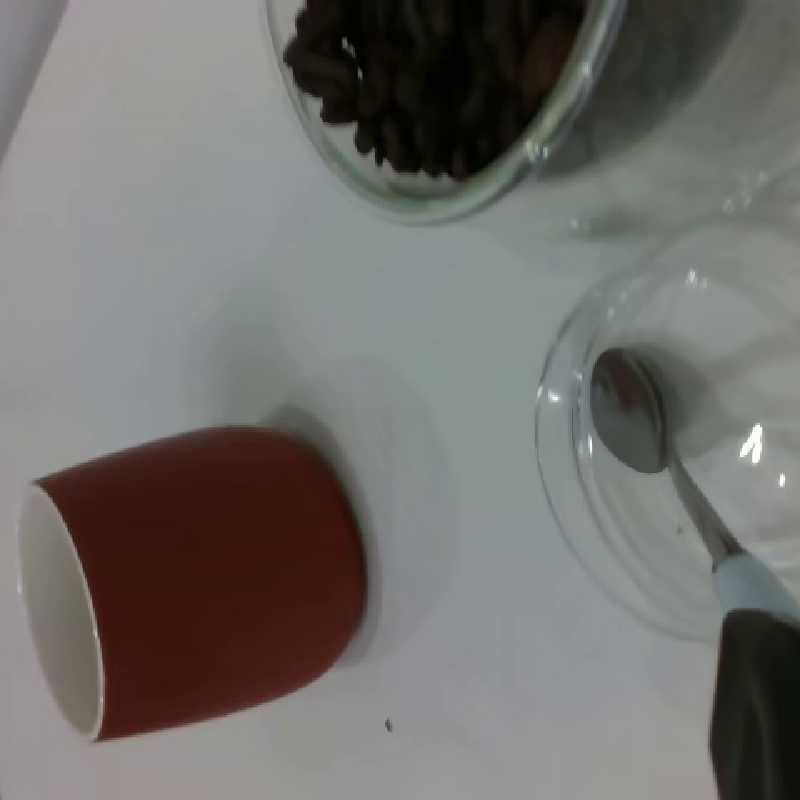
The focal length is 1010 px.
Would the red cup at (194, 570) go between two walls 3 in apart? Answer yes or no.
no

